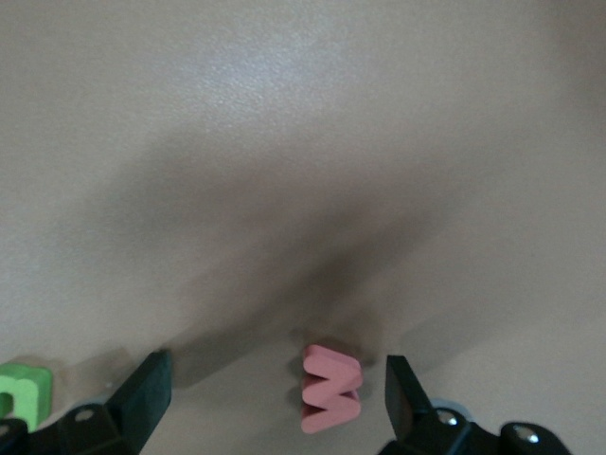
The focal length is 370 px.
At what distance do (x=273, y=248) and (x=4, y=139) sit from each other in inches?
3.95

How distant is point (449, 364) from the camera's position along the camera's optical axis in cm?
15.3

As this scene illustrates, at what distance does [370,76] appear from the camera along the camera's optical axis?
0.127 m

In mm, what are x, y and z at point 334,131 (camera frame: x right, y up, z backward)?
(10, 35, -130)

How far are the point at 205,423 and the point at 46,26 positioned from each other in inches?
6.21

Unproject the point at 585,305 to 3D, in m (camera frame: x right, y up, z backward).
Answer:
(0.116, -0.032, -0.151)

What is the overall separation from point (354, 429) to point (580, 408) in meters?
0.101

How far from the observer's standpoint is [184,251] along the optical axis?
13.7 cm

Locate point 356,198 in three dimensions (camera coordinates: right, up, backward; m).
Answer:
(0.019, 0.011, -0.136)

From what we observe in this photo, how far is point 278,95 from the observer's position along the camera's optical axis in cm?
12.7

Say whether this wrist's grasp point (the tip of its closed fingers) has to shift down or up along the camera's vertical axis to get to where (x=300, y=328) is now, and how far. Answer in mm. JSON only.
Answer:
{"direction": "up", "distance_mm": 20}

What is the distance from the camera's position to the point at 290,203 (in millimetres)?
135

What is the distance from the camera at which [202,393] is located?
0.493 feet

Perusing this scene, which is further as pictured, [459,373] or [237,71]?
[459,373]

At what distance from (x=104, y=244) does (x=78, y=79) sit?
58 millimetres

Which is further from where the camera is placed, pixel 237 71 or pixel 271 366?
pixel 271 366

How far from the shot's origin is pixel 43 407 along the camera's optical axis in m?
0.142

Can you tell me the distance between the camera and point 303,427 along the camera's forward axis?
0.148 meters

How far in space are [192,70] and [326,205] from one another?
6.5 cm

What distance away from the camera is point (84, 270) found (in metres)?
0.137

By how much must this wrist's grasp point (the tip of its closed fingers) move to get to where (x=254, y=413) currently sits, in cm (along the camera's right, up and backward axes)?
(-1.1, -1.8, 1.0)

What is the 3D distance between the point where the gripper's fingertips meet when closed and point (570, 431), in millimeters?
134

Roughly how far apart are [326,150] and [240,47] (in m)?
0.045

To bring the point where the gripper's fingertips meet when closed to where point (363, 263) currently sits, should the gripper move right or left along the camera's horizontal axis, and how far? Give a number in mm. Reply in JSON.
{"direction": "right", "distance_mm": 33}
